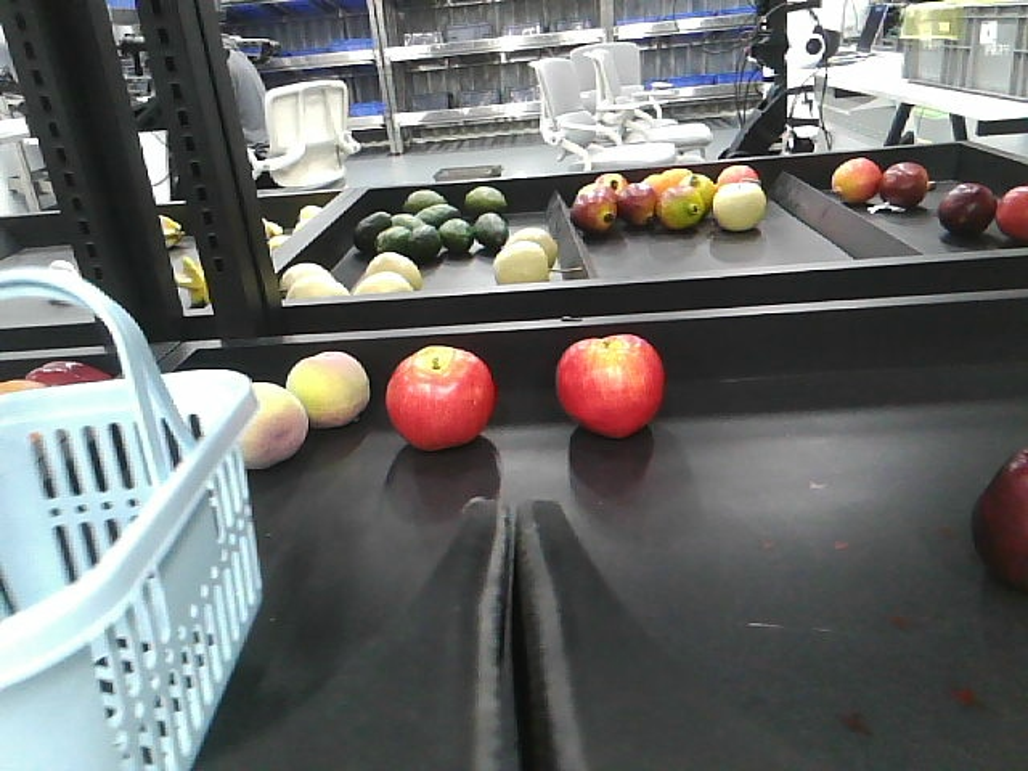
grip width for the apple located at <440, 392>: 3.9 in
